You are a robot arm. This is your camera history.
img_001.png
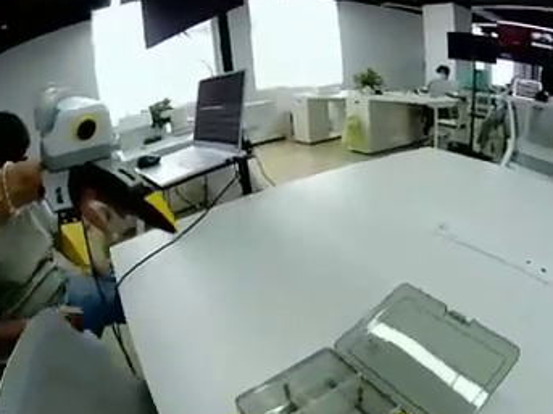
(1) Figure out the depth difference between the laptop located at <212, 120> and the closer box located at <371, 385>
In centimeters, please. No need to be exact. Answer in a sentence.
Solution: In this image, the laptop located at <212, 120> is behind the box located at <371, 385> by roughly 81 centimetres.
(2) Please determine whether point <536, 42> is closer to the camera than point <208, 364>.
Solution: no
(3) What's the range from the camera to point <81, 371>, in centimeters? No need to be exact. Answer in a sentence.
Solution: Point <81, 371> lies at roughly 29 centimetres from the camera.
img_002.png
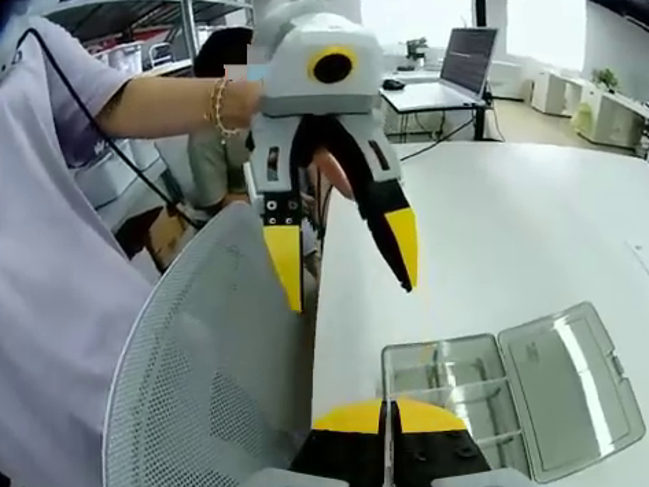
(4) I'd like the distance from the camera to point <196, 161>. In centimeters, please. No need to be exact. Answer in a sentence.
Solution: Seen from the camera, point <196, 161> lies at a depth of 86 centimetres.
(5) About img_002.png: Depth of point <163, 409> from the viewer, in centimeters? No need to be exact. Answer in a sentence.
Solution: Point <163, 409> has a depth from the camera of 19 centimetres.
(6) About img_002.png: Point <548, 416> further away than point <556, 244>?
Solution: no
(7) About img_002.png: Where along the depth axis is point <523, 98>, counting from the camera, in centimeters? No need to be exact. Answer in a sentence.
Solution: Point <523, 98> appears at a camera distance of 350 centimetres.
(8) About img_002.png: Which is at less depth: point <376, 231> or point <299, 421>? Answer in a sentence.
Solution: Measured from the camera, the closer of point <376, 231> and point <299, 421> is point <376, 231>.
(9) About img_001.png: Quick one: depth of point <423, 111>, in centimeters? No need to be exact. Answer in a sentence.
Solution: From where the picture was taken, point <423, 111> is about 429 centimetres away.
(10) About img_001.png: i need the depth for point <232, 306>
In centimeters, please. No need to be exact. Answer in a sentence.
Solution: The depth at point <232, 306> is 49 centimetres.
